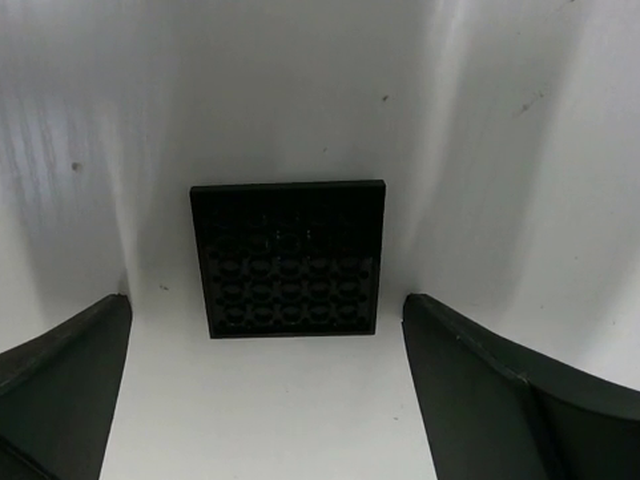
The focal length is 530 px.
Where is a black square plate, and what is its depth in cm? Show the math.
Position in the image: (288, 259)
Opposite edges: (199, 263), (380, 257)
Apparent size = √((380 − 199)² + (263 − 257)²) = 181 px
Actual size ≈ 4.8 cm
Distance from the camera = focal length × actual size / apparent size = 530 × 4.8 / 181 = 14.1 cm
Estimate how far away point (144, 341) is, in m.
0.156
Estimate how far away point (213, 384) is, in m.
0.165
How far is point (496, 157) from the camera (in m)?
0.124
